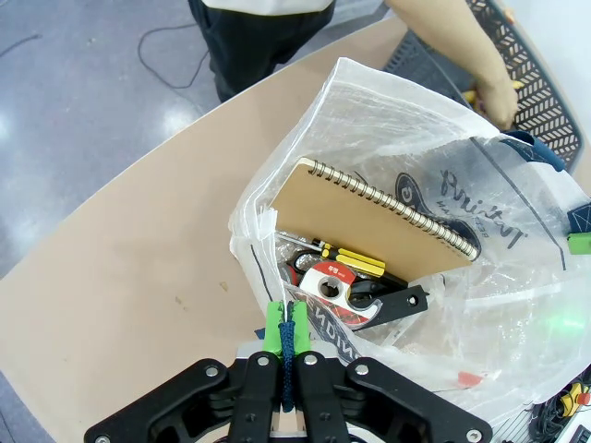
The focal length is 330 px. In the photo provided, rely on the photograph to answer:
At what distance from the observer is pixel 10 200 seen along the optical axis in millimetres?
1086

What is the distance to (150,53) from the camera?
4.036ft

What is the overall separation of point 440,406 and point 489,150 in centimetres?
19.1

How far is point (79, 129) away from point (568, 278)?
1549 millimetres

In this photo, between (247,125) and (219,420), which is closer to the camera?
(219,420)

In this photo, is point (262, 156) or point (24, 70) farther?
point (24, 70)

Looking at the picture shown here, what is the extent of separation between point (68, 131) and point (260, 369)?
148.6 cm

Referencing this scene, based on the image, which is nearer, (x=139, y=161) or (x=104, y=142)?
(x=139, y=161)

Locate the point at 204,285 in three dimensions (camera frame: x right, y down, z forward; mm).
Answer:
(-109, 72, 388)

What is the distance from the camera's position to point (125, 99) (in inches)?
47.34

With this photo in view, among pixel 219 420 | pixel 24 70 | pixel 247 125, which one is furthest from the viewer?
pixel 24 70

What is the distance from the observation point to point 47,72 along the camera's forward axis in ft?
3.731

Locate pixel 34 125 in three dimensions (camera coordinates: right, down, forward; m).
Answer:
(-1.162, -0.449, 1.120)

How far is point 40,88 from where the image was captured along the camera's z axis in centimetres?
112.9

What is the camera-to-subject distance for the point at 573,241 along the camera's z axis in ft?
0.722

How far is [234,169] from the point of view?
0.404 metres

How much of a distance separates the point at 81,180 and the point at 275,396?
4.553 feet

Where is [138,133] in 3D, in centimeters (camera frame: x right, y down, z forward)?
(-63.0, -37.0, 120.5)

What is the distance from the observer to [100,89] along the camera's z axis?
3.884 feet

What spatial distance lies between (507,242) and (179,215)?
36.0 cm

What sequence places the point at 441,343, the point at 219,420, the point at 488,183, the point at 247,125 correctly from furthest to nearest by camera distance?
the point at 247,125
the point at 441,343
the point at 488,183
the point at 219,420

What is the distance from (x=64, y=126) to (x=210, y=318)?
4.212 feet

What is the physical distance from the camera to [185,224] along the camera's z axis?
0.389 metres
